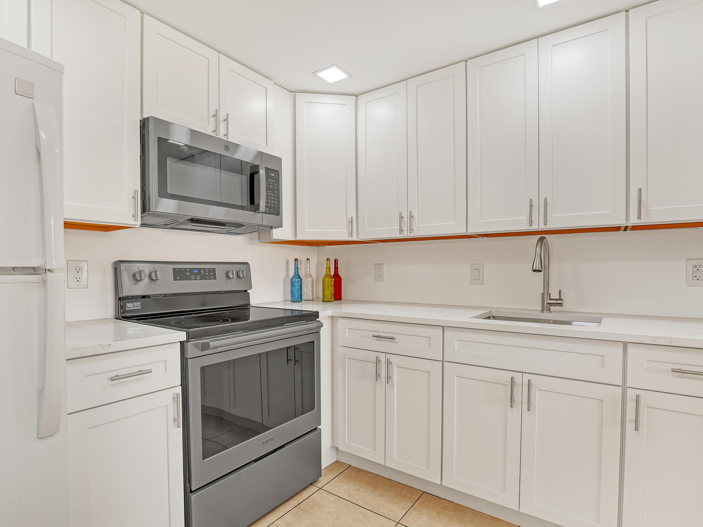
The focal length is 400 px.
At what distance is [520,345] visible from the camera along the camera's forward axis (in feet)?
5.63

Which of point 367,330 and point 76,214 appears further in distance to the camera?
point 367,330

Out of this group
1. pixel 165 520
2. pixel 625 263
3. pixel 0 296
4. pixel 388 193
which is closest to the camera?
pixel 0 296

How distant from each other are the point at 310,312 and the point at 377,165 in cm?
100

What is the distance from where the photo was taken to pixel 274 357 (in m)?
1.88

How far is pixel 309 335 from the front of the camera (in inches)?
80.7

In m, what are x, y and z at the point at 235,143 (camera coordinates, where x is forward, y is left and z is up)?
(2.05, 0.59, 0.61)

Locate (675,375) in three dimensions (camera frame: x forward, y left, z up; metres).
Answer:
(1.43, -1.12, -0.39)

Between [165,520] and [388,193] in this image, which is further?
[388,193]

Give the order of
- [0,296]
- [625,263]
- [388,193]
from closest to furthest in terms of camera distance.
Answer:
[0,296]
[625,263]
[388,193]

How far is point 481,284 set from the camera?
238cm

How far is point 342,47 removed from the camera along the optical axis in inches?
80.0

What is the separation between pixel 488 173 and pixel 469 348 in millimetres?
890

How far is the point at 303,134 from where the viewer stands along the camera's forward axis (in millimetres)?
2497

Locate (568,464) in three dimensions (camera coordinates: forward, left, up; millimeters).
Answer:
(1613, -851, -791)

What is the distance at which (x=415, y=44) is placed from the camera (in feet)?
6.58

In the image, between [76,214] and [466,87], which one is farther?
[466,87]

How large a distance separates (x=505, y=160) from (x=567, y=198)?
1.14ft

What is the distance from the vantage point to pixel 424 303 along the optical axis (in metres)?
2.58

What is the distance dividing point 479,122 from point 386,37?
2.06 feet

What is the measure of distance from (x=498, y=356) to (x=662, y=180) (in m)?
0.98

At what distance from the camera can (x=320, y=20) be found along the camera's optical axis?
1.82 metres

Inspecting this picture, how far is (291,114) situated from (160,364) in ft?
5.61
